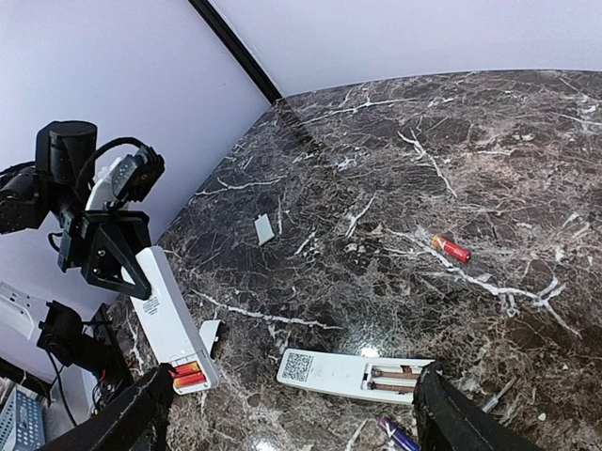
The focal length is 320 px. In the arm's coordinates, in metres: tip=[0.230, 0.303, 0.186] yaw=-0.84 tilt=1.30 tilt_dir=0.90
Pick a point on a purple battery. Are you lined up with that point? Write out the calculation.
Purple battery: at (389, 427)
Where the gripper would land if lowered vertically: (416, 436)
Gap right in the image ≈ -0.018 m
Gap up in the image ≈ 0.010 m
Image right, in the arm's axes = (cos(yaw), sin(yaw)) = (cos(-0.84), sin(-0.84)) = (0.667, -0.745)
Image up, in the arm's axes = (-sin(yaw), cos(yaw)) = (0.745, 0.667)
Move = gap right × image right + gap up × image up = -0.018 × (0.667, -0.745) + 0.010 × (0.745, 0.667) = (-0.005, 0.020) m
New position = tip + move = (0.230, 0.303) + (-0.005, 0.020) = (0.225, 0.323) m
Length of the move = √((-0.005)² + 0.020²) = 0.021 m
Lined up (within 0.02 m)? 0.021 ≥ 0.02, so no
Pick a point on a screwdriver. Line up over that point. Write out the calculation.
Screwdriver: at (492, 403)
Where the gripper would land if lowered vertically: (416, 436)
Gap right in the image ≈ 0.063 m
Gap up in the image ≈ 0.008 m
Image right, in the arm's axes = (cos(yaw), sin(yaw)) = (cos(-0.84), sin(-0.84)) = (0.667, -0.745)
Image up, in the arm's axes = (-sin(yaw), cos(yaw)) = (0.745, 0.667)
Move = gap right × image right + gap up × image up = 0.063 × (0.667, -0.745) + 0.008 × (0.745, 0.667) = (0.048, -0.042) m
New position = tip + move = (0.230, 0.303) + (0.048, -0.042) = (0.278, 0.261) m
Length of the move = √(0.048² + (-0.042)²) = 0.064 m
Already lined up (within 0.02 m)? 0.064 ≥ 0.02, so no
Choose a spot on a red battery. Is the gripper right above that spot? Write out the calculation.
Red battery: at (439, 243)
Where the gripper would land if lowered vertically: (416, 436)
Gap right in the image ≈ 0.062 m
Gap up in the image ≈ 0.166 m
Image right, in the arm's axes = (cos(yaw), sin(yaw)) = (cos(-0.84), sin(-0.84)) = (0.667, -0.745)
Image up, in the arm's axes = (-sin(yaw), cos(yaw)) = (0.745, 0.667)
Move = gap right × image right + gap up × image up = 0.062 × (0.667, -0.745) + 0.166 × (0.745, 0.667) = (0.165, 0.065) m
New position = tip + move = (0.230, 0.303) + (0.165, 0.065) = (0.395, 0.368) m
Length of the move = √(0.165² + 0.065²) = 0.177 m
Lined up (within 0.02 m)? 0.177 ≥ 0.02, so no
